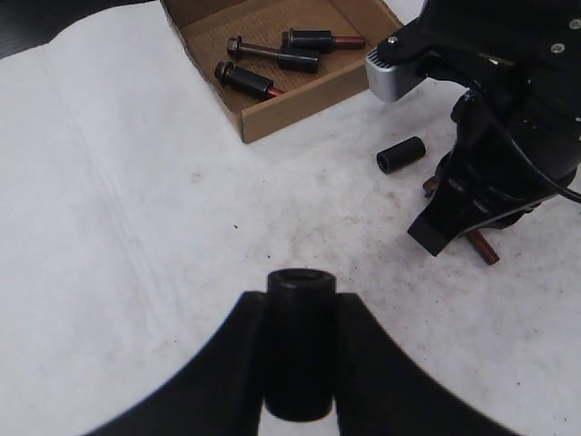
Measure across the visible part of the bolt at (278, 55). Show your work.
Physical span ≈ 8.0 cm
Edges: (227, 45), (317, 63)
Apparent span = √((317 - 227)² + (63 - 45)²) = 92 px
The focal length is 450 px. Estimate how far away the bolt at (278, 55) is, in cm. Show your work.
Distance from the camera = focal length · physical span / apparent span = 450 · 8.0 / 92 = 39.1 cm
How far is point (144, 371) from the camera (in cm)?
28.1
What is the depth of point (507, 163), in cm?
23.0
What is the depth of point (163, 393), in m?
0.071
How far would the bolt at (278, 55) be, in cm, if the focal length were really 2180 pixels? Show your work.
Distance from the camera = focal length · physical span / apparent span = 2180 · 8.0 / 92 = 189.6 cm
